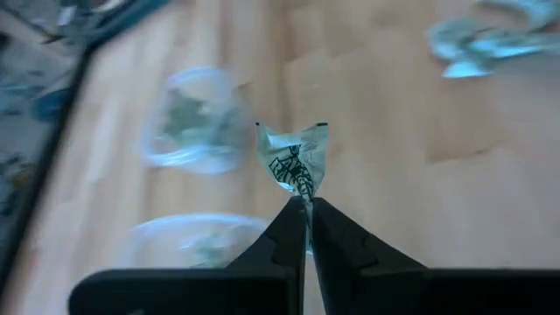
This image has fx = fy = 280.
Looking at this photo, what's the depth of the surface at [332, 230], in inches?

3.0 inches or so.

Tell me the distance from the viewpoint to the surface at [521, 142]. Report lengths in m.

0.158 metres or so.

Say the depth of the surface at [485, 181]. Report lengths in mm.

That's 159 millimetres.

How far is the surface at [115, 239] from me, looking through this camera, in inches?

The depth is 11.5 inches.

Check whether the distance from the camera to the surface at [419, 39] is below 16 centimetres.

Nope

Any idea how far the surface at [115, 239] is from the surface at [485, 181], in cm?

Just about 32.5 centimetres.

